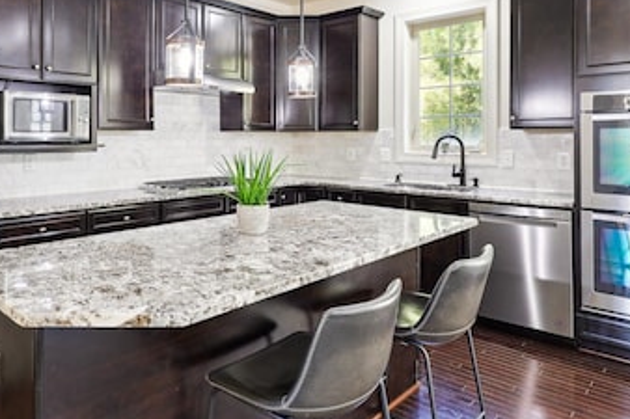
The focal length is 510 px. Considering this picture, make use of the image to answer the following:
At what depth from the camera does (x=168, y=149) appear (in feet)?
14.4

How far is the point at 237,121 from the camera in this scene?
4.69 metres

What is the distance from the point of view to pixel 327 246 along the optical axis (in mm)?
1974

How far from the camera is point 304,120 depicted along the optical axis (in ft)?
16.3

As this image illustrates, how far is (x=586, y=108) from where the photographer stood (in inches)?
135

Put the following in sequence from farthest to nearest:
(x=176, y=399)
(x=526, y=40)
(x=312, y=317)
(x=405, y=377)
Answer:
(x=526, y=40) → (x=405, y=377) → (x=312, y=317) → (x=176, y=399)

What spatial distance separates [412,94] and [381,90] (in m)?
0.30

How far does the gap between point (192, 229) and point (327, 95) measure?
2981 mm

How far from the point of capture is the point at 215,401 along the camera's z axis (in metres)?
1.69

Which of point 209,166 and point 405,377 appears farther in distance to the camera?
point 209,166

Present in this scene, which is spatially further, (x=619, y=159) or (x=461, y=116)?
(x=461, y=116)

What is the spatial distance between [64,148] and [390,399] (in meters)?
2.51

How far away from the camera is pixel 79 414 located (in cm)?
139

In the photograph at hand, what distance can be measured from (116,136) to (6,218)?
139 cm

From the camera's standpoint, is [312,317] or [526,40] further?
[526,40]

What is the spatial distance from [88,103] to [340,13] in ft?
8.21

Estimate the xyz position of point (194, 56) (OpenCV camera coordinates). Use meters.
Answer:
(-0.49, -0.62, 1.95)

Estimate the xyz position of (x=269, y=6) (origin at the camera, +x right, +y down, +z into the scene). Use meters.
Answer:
(-0.50, -2.22, 5.30)

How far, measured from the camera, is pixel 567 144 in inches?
155

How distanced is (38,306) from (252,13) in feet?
13.0

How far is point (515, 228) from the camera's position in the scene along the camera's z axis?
372 cm

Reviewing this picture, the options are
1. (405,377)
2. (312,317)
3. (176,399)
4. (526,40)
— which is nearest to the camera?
(176,399)

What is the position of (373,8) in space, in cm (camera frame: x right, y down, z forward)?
(56, -196, 481)
